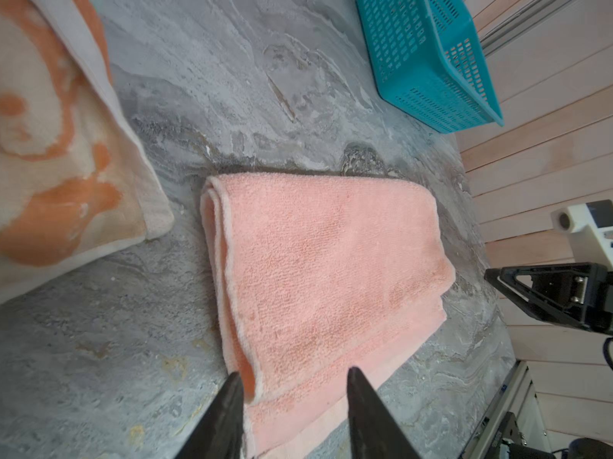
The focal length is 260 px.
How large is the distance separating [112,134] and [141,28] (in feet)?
0.463

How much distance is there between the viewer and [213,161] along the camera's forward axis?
0.665 ft

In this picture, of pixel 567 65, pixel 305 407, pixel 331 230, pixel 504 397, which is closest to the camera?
pixel 305 407

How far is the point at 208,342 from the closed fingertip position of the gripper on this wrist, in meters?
0.099

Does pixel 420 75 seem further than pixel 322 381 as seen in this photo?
Yes

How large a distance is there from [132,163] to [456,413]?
466mm

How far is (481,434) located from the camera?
0.398 meters

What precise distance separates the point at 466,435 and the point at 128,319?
1.498 feet

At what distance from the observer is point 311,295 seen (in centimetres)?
21.7

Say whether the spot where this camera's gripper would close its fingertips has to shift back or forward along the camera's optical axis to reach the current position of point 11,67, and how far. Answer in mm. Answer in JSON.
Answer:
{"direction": "back", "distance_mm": 22}

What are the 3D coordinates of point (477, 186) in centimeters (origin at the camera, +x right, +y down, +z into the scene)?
(46.0, -10.8, 72.1)

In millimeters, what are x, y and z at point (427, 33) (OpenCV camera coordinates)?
(157, -238, 348)

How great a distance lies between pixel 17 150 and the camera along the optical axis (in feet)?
0.247

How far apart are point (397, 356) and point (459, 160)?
0.547 meters

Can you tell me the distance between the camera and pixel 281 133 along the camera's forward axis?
0.858 ft

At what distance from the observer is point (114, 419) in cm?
12.7

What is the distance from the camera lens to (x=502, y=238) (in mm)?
682

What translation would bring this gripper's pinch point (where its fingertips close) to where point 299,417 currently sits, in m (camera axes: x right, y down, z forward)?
(-0.001, 0.084, 0.105)

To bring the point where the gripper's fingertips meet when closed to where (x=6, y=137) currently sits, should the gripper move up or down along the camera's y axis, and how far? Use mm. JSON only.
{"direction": "up", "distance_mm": 79}

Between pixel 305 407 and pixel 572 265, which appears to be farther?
pixel 572 265

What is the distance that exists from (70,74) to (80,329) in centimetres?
11.4

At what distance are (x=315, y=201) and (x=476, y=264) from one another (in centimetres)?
49.2

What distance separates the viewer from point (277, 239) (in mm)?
208

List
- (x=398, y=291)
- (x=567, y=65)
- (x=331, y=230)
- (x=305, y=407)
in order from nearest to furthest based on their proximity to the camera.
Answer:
(x=305, y=407) → (x=331, y=230) → (x=398, y=291) → (x=567, y=65)

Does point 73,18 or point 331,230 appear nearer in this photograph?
point 73,18

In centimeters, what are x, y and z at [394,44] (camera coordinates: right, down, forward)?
(13.0, -25.8, 39.8)

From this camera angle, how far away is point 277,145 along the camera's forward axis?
0.833ft
